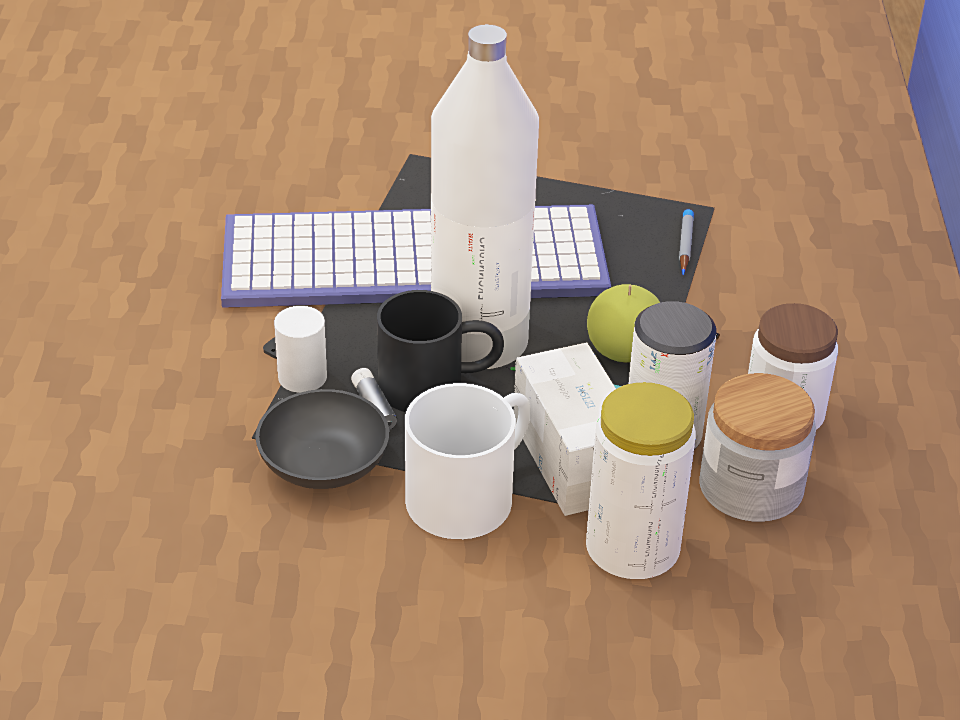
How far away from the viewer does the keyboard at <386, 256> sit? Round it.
1.7 m.
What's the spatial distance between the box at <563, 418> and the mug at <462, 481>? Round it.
Best guess: 0.1 m.
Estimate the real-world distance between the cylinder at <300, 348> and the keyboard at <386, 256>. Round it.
~0.2 m
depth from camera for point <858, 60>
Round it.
2.0 m from the camera.
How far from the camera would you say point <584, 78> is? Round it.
The camera is 2.0 m from point <584, 78>.
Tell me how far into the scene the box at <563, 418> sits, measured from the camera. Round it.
Somewhere near 1.4 m.
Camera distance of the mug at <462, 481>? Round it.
About 1.4 m.
